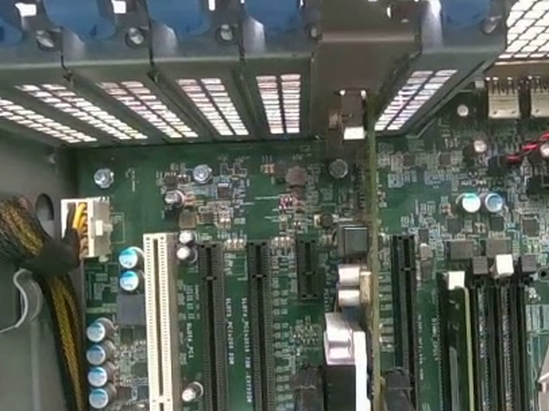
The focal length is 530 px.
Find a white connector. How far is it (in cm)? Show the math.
Location: (96, 233)
Endpoints: (86, 198), (86, 258)
Size in pixels = 258 − 198 = 60 px
Real size ≈ 2.3 cm
Distance from the camera = focal length × real size / size in pixels = 530 × 2.3 / 60 = 20.3 cm
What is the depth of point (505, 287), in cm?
22.5
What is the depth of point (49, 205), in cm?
21.2
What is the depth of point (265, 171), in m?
0.229
